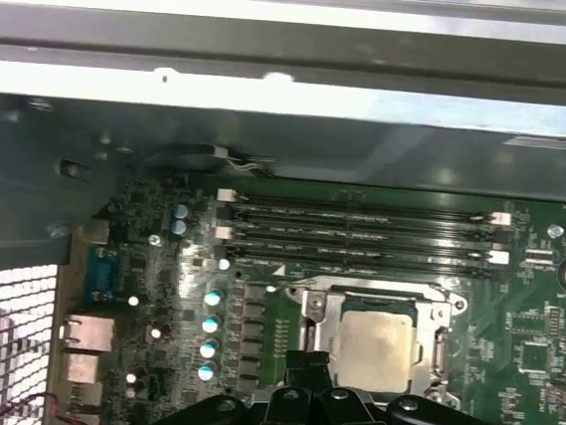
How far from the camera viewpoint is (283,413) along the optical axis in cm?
10.1

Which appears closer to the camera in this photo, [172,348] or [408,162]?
[408,162]

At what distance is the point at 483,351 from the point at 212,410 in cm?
17.9

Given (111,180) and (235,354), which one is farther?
(235,354)

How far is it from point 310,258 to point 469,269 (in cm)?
8.9

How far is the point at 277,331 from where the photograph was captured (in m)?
0.22

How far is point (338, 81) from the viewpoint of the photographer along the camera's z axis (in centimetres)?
7.9

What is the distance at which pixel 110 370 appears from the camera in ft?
0.70

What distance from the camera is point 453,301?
0.22 metres

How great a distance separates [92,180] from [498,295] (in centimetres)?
21.9

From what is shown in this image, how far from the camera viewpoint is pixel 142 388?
21.6cm

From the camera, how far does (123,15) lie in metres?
0.08

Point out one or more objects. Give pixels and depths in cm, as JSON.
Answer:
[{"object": "cpu cover", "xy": [433, 312], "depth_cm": 21.7}]

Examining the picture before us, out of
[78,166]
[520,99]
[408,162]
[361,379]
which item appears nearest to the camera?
[520,99]

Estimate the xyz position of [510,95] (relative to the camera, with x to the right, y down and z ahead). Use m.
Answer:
(0.045, -0.023, 0.078)

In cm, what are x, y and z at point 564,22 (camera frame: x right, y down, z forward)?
(18.5, -12.5, 25.8)

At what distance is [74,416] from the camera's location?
20.7 centimetres

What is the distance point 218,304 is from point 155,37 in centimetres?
17.0
